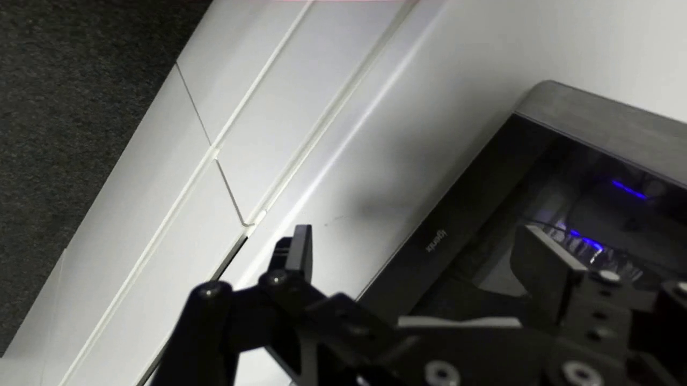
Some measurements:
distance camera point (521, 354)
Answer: 9.1 cm, roughly.
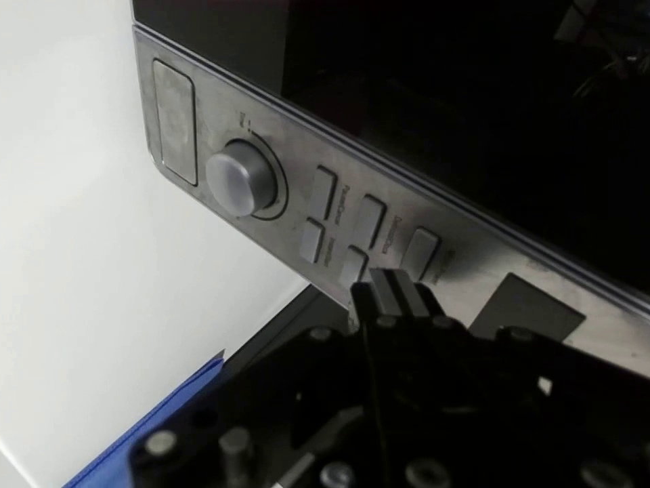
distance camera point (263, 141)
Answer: 18.6 cm, roughly.
